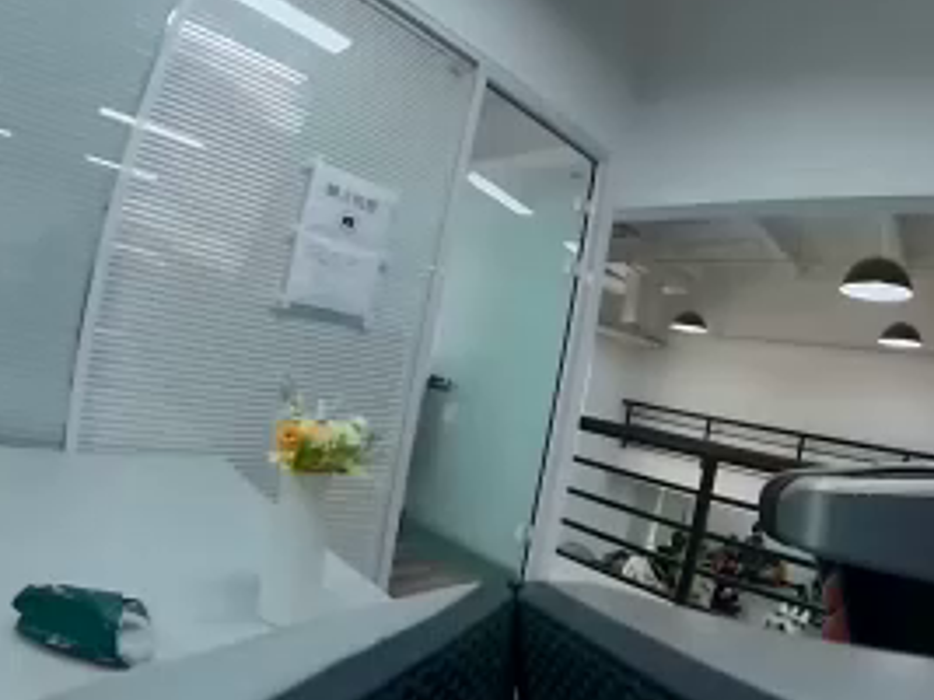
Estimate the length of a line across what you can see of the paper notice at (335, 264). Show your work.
Physical size ≈ 48.6 cm
Opposite edges: (324, 314), (356, 178)
Apparent size = √((356 − 324)² + (314 − 178)²) = 140 px
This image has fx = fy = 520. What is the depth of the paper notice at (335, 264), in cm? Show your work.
Distance = focal length × physical size ÷ apparent size = 520 × 48.6 ÷ 140 = 180.5 cm
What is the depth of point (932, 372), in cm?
348.2
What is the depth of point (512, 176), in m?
2.73
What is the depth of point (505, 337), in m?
2.99
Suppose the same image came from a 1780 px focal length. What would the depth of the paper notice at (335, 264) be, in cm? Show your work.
Distance = focal length × physical size ÷ apparent size = 1780 × 48.6 ÷ 140 = 617.9 cm
